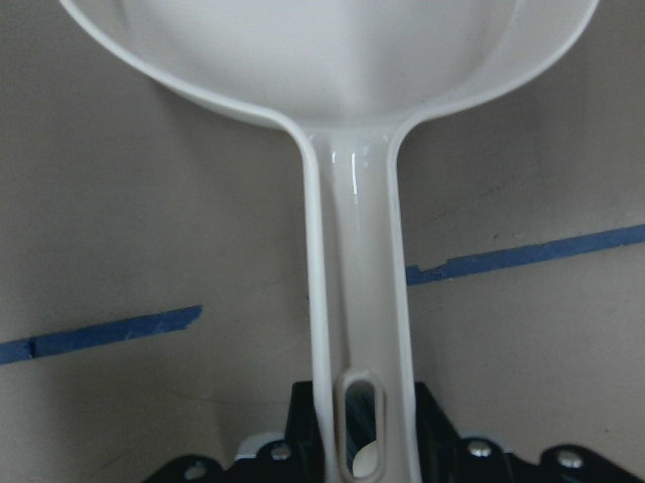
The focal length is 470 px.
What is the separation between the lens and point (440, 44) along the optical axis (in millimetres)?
224

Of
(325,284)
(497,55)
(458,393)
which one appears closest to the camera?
(325,284)

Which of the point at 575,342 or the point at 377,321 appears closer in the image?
the point at 377,321

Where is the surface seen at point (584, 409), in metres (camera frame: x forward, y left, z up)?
(0.261, -0.145, -0.093)

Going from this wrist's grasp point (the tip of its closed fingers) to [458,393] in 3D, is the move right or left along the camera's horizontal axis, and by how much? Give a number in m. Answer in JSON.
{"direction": "right", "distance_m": 0.058}

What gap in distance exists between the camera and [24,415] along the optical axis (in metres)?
0.22

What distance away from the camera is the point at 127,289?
22.2 centimetres

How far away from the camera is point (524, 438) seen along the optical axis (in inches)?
10.09

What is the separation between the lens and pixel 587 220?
0.843 ft

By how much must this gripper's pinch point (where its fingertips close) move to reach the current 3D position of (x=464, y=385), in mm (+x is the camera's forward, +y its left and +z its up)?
(89, -62, -19)

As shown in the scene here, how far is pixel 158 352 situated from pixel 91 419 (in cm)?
4.4

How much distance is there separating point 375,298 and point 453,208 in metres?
0.11

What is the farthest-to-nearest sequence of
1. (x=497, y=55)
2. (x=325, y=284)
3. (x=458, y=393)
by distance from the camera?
(x=458, y=393)
(x=497, y=55)
(x=325, y=284)

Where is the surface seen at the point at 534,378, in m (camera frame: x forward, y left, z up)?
(0.256, -0.115, -0.074)

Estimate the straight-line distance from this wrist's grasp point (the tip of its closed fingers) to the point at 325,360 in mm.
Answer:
36

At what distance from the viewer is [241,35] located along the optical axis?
21.6 cm

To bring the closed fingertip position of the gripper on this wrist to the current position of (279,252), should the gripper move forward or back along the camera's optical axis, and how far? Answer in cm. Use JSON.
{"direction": "forward", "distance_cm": 7.2}

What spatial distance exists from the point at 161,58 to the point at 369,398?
0.17 metres

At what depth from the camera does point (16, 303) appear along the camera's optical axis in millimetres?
214

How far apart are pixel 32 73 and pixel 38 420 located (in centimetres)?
16.0

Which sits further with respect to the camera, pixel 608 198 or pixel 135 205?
pixel 608 198

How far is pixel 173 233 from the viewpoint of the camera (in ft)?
0.73

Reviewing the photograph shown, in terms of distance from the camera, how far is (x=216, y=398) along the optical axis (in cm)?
23.0

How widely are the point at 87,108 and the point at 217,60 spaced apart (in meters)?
0.06

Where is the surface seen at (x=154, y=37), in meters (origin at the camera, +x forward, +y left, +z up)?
(0.208, 0.076, 0.092)

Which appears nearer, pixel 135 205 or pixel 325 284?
pixel 325 284

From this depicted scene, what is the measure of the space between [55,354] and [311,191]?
157 mm
